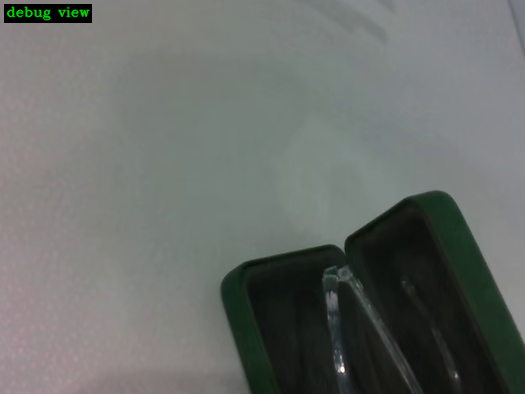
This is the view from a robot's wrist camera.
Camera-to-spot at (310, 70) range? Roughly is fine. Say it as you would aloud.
Thirty-three centimetres
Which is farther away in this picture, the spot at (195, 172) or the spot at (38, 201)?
The spot at (195, 172)
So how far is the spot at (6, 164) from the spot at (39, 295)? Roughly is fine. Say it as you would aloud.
Five centimetres
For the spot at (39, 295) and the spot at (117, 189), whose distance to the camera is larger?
The spot at (117, 189)
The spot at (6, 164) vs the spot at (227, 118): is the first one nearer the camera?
Yep
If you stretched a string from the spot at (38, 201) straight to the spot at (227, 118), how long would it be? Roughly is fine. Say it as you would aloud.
Eleven centimetres
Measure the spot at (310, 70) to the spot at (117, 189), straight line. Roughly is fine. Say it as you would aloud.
Sixteen centimetres
